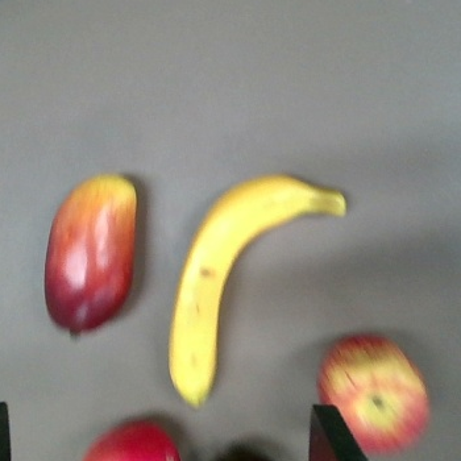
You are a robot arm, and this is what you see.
Q1. Along the gripper's pointing direction, how far is the fingertip plane from the banana, in m?
A1. 0.205

Q2. What's the depth of the streaked apple in this frame, in m?
A2. 0.325

Q3. Gripper aimed at the banana, within 0.02 meters?
A3. No.

Q4. What left-right shift would put the TCP in line with the streaked apple, in m?
A4. 0.127 to the right

